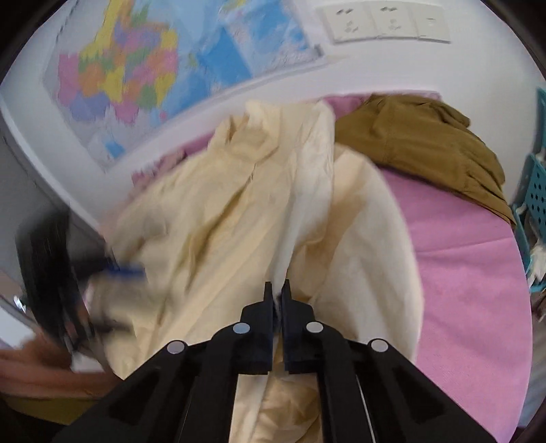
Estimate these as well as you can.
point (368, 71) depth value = 26.9 centimeters
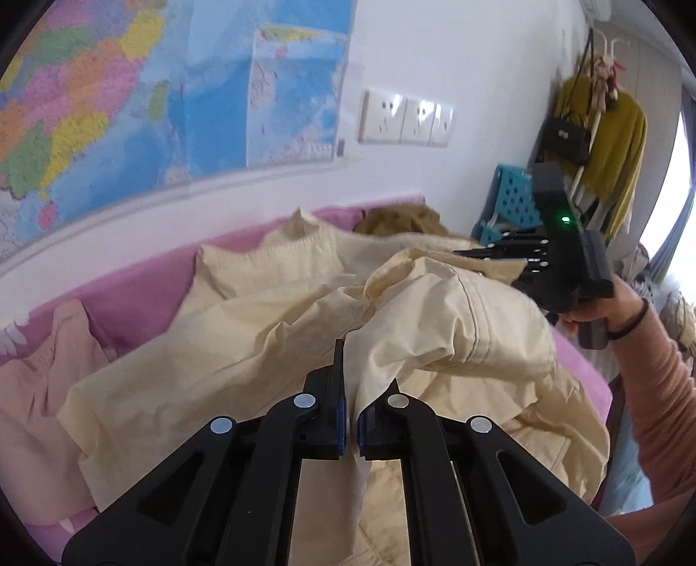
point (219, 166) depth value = 28.9 centimeters
